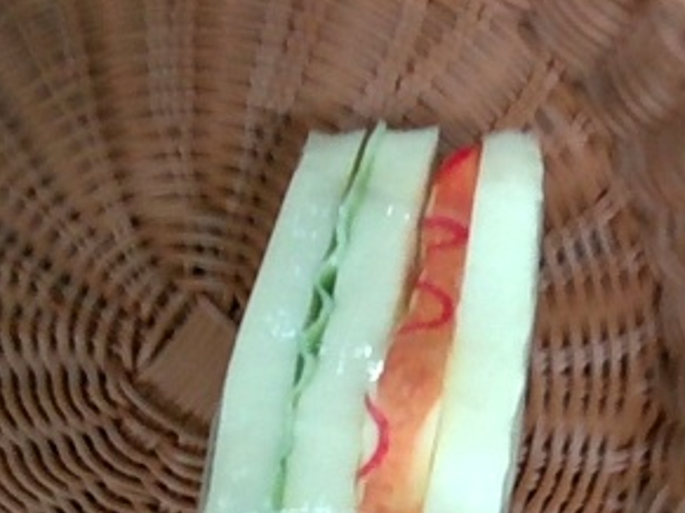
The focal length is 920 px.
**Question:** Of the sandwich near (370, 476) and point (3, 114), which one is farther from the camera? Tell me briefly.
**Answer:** Of point (3, 114) and the sandwich near (370, 476), the one farther from the camera is point (3, 114).

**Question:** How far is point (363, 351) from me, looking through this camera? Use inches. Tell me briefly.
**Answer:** In this image, the depth of point (363, 351) is roughly 5.5 inches.

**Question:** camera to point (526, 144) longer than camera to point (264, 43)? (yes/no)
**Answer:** no

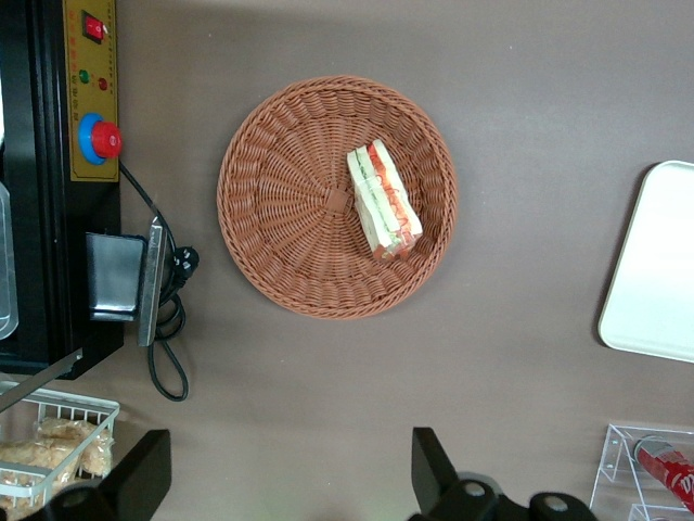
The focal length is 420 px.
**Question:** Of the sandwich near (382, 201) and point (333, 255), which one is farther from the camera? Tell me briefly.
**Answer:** Of point (333, 255) and the sandwich near (382, 201), the one farther from the camera is point (333, 255).

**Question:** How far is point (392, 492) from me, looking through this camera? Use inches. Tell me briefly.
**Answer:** In this image, the depth of point (392, 492) is roughly 25.2 inches.

